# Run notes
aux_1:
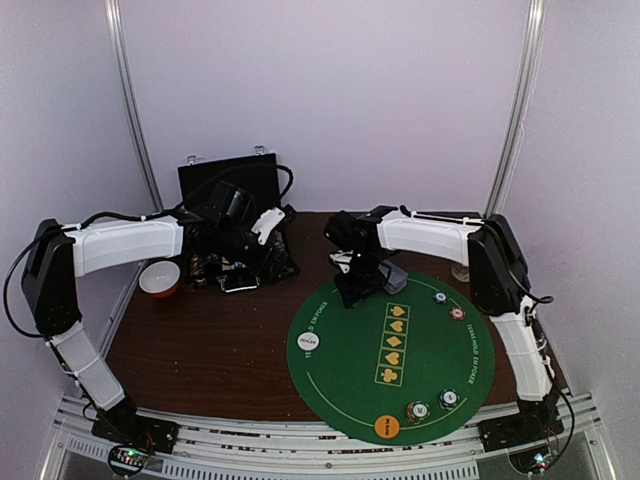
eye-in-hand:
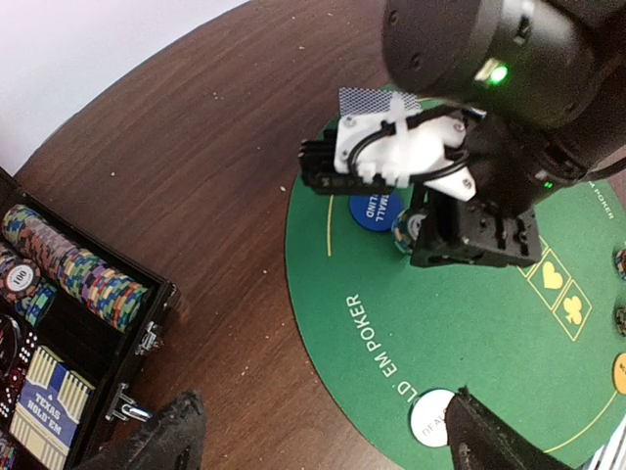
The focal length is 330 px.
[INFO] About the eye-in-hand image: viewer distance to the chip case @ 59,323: 21.5 centimeters
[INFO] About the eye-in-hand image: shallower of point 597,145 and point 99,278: point 597,145
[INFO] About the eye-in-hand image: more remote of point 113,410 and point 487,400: point 487,400
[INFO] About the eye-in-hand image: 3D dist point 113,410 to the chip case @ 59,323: 9.8 centimeters
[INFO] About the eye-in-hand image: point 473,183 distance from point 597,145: 6.7 centimeters
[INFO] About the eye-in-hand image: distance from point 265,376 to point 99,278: 14.4 centimeters
